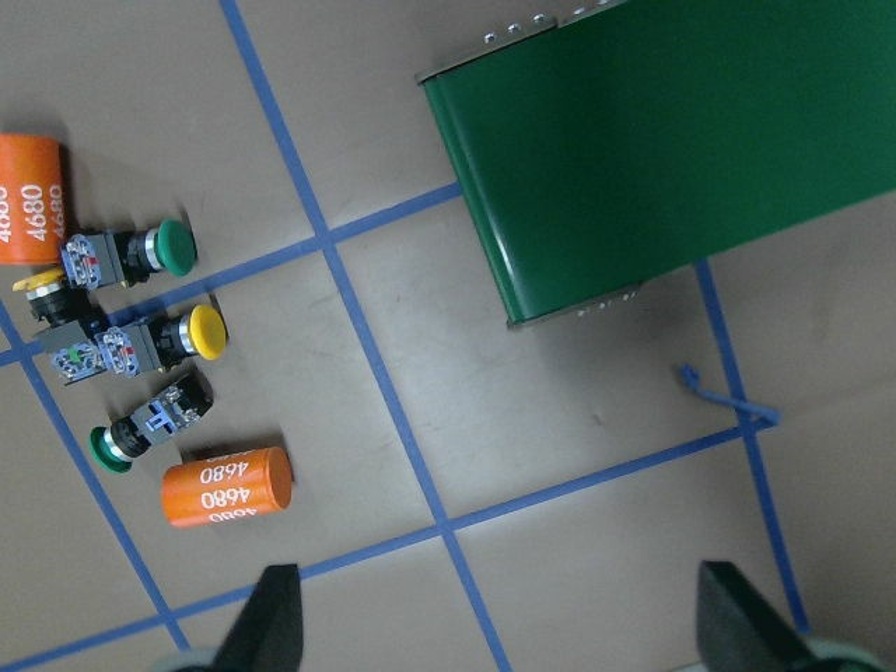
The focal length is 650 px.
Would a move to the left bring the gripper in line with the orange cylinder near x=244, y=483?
Yes
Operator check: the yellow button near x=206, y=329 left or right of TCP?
Left
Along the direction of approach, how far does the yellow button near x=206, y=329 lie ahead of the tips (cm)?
27.3 centimetres
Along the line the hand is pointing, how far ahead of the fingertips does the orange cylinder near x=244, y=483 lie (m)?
0.270 metres
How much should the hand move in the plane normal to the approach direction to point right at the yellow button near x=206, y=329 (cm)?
17.5 centimetres left; 3.5 centimetres up
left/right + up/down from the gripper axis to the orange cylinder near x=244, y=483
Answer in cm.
15.2 centimetres left; 6.9 centimetres down
